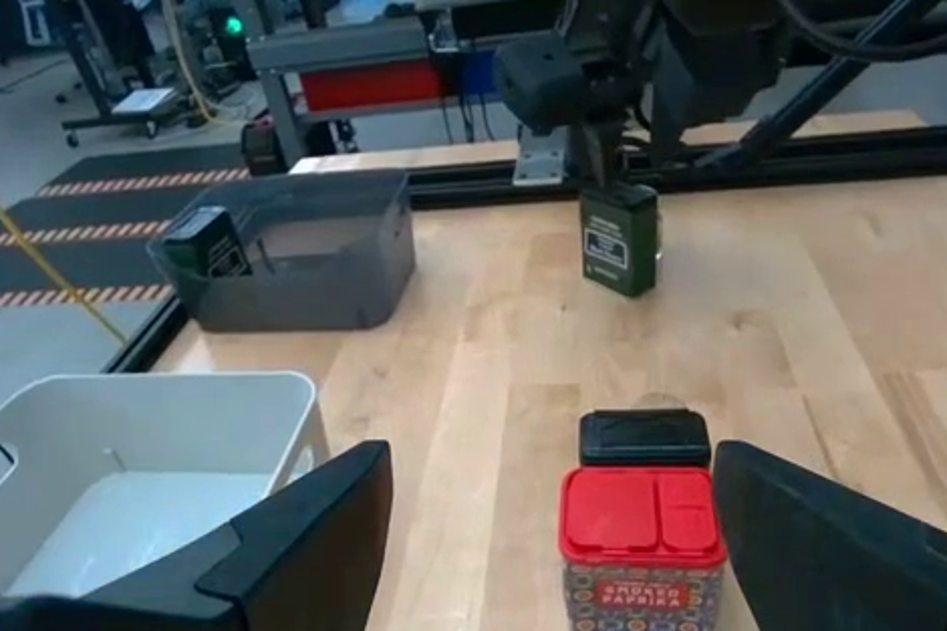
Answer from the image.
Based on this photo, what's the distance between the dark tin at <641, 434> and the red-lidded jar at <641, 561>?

~2.5 in

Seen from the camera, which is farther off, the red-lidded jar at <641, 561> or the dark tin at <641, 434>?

The dark tin.

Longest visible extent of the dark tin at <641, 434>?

close to 2.2 in

